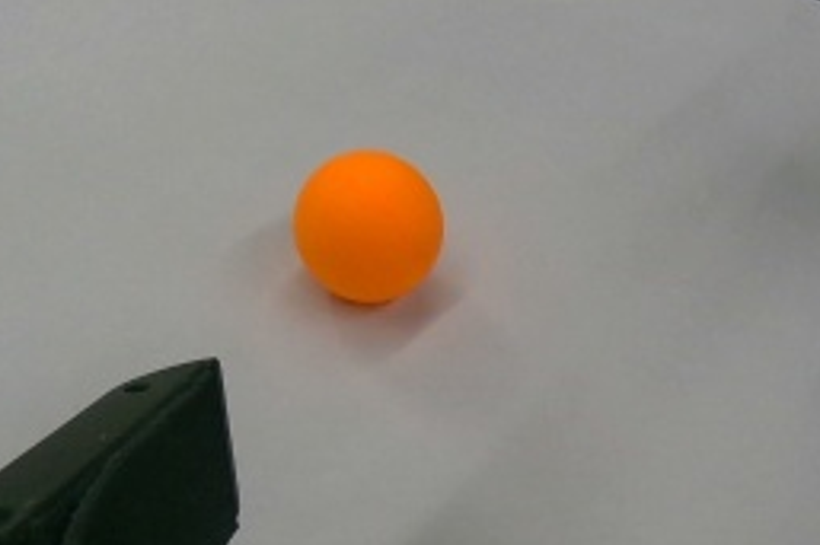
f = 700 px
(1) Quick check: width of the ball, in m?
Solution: 0.038
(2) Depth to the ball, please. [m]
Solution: 0.174
